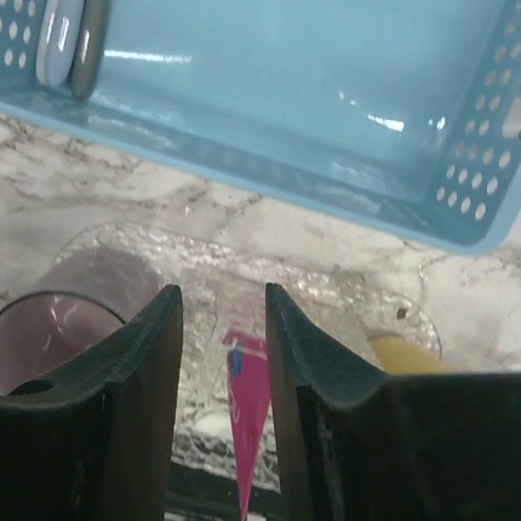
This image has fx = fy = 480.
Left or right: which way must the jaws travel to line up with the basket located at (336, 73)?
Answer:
Right, I think.
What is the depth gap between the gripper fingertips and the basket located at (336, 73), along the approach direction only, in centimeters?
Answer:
Around 19.0cm to go.
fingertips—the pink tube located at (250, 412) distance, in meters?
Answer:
That's about 0.089m.
